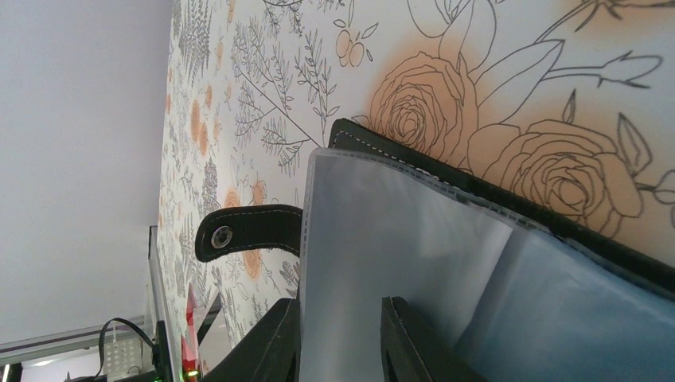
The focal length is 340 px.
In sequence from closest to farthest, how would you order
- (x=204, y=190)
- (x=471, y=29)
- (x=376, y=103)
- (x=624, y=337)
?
(x=624, y=337) < (x=471, y=29) < (x=376, y=103) < (x=204, y=190)

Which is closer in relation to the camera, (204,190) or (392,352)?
(392,352)

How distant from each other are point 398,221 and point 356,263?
0.02 metres

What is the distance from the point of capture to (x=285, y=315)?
0.08m

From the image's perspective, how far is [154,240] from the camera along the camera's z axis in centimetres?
64.6

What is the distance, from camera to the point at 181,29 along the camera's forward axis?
0.38m

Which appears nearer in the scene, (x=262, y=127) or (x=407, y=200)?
(x=407, y=200)

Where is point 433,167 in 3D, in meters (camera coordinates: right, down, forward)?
(0.024, -0.007, 0.085)

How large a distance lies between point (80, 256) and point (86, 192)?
148 millimetres

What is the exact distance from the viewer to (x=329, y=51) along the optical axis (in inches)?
5.12

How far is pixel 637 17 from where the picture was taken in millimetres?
54

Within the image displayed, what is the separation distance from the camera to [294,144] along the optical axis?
0.16 m

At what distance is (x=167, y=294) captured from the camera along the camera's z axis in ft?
1.69

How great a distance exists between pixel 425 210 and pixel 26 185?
66.9 centimetres

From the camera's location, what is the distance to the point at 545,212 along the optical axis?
0.07 meters

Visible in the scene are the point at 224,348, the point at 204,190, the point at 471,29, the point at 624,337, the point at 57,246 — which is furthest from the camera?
the point at 57,246

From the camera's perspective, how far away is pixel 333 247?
0.378ft

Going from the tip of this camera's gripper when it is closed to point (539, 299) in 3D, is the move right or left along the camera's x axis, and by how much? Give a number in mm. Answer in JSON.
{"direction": "right", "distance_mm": 35}

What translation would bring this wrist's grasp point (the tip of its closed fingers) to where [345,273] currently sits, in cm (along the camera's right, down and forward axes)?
(0.0, -0.7, 1.9)

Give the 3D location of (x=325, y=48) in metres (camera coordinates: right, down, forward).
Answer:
(-0.005, -0.057, 0.132)

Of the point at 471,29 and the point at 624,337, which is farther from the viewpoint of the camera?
the point at 471,29

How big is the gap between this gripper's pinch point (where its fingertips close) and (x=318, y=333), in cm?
3.2

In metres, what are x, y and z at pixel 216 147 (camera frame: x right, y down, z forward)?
(-0.096, -0.036, 0.267)

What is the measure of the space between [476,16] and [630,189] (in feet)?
0.16

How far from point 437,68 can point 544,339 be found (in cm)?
6.6

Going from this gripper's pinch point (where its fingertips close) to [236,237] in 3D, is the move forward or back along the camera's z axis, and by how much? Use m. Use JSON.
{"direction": "forward", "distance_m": 0.043}
